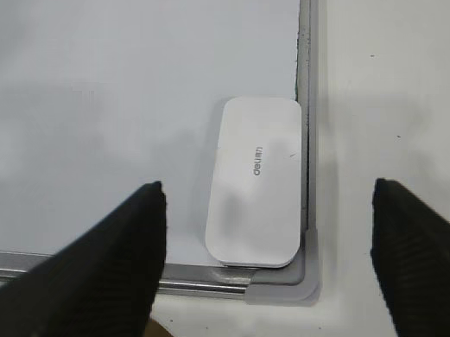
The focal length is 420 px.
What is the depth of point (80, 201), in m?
0.315
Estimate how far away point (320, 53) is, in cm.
41.7
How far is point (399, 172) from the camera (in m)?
0.343
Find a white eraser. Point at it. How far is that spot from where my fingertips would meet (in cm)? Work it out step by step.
Where the fingertips would meet: at (267, 208), depth ~ 12.1 cm
White eraser: at (255, 180), depth ~ 29.1 cm
Ahead = object depth - fingertip depth = 29.1 - 12.1 = 17.0 cm
Right of the fingertips ~ -1.0 cm
Down from the fingertips ~ 1.6 cm
Straight-line distance = sqrt(ahead**2 + right**2 + down**2) = sqrt(17.0**2 + (-1.0)**2 + 1.6**2) = 17.1 cm
